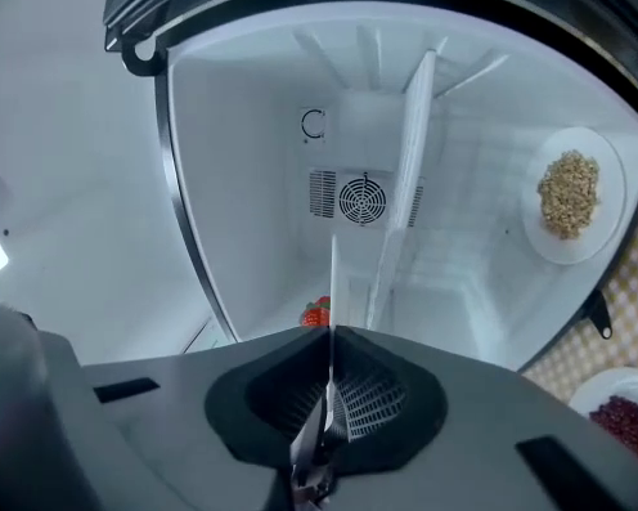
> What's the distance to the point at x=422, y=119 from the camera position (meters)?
0.103 m
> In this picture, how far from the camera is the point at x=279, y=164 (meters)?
0.286 m
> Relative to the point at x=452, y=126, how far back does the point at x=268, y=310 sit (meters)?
0.133 m
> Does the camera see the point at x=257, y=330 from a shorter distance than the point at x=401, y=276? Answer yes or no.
yes
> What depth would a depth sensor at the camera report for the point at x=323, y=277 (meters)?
0.421 m
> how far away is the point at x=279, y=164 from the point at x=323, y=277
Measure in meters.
0.246 m
